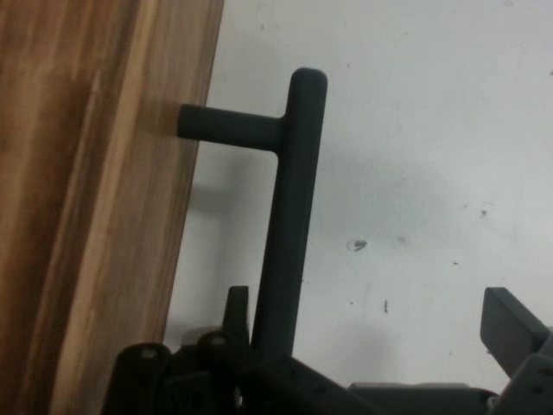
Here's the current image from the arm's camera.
Does this frame include the black drawer handle? (yes/no) yes
The surface at (349, 248) — depth? Give it in metres. Number only. 0.264
